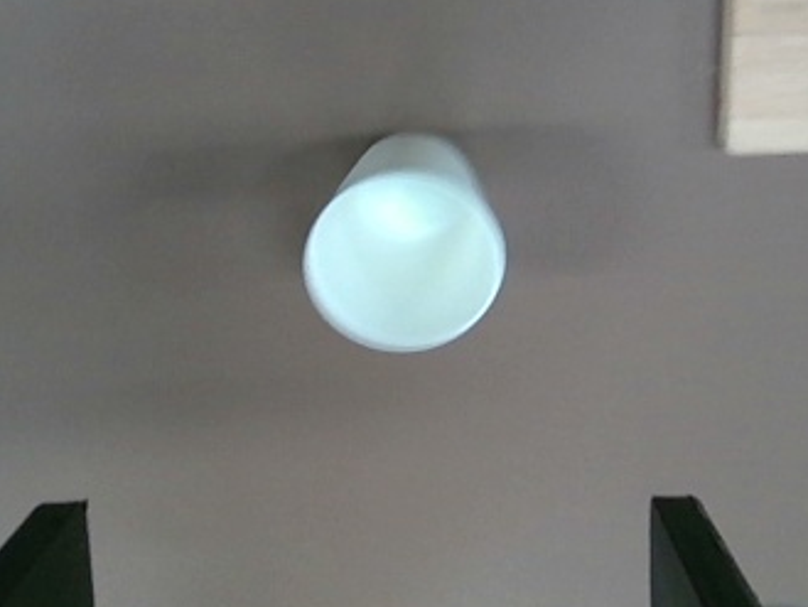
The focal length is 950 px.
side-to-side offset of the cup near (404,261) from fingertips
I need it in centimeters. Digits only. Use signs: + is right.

0.1

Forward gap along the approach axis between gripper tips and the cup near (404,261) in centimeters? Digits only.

23.0

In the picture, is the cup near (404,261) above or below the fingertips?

above

